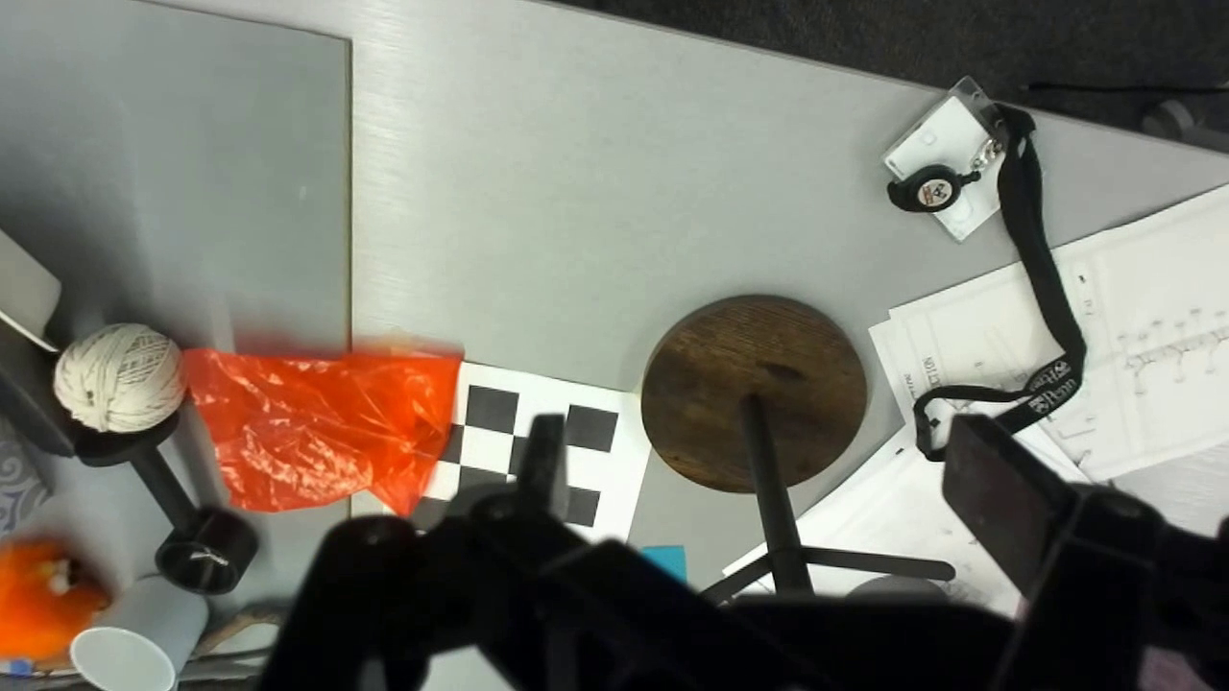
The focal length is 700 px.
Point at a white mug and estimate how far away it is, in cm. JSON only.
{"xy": [130, 654], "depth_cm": 61.8}
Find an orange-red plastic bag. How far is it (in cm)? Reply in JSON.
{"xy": [330, 428], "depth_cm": 55.7}
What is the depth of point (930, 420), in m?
0.535
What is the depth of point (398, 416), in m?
0.557
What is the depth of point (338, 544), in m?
0.105
